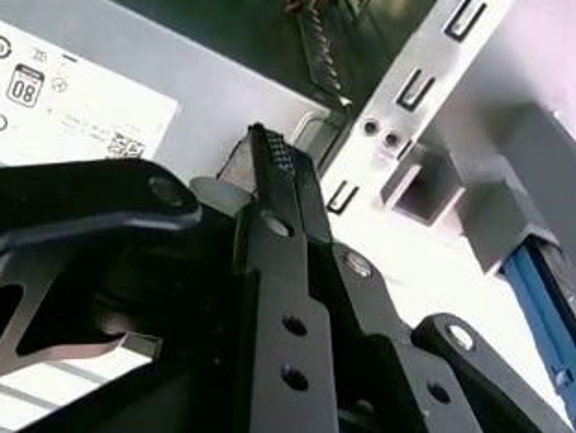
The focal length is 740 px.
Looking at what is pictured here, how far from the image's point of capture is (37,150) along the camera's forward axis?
217mm

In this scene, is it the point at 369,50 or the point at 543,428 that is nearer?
the point at 543,428

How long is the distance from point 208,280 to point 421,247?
1.097 feet

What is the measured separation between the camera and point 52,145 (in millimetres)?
216

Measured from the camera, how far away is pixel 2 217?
0.291 feet

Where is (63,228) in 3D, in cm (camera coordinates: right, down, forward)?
(-2.9, 0.2, 9.3)

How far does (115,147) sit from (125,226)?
0.12 meters

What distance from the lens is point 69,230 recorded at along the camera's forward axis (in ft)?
0.31

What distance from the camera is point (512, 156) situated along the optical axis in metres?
0.39

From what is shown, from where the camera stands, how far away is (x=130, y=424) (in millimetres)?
76

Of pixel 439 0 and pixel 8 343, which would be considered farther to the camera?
pixel 439 0

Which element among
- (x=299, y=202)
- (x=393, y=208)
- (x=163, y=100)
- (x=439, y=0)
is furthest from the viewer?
(x=393, y=208)

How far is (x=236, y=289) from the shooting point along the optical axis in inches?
3.94

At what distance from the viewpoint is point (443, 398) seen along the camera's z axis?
0.318 feet

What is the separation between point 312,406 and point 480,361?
0.140ft

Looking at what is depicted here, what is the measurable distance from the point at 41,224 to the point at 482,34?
0.14m

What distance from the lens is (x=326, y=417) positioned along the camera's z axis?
3.15 inches

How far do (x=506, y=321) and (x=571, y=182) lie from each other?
0.521 feet

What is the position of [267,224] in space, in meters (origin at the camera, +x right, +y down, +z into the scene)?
(-0.004, 0.001, 0.123)

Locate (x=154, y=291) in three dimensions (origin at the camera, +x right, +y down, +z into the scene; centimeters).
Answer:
(-2.0, 1.1, 10.9)

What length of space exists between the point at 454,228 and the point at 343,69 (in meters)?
0.20

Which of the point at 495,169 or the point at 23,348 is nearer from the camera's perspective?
the point at 23,348

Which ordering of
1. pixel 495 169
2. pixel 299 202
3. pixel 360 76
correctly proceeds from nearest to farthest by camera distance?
pixel 299 202 < pixel 360 76 < pixel 495 169
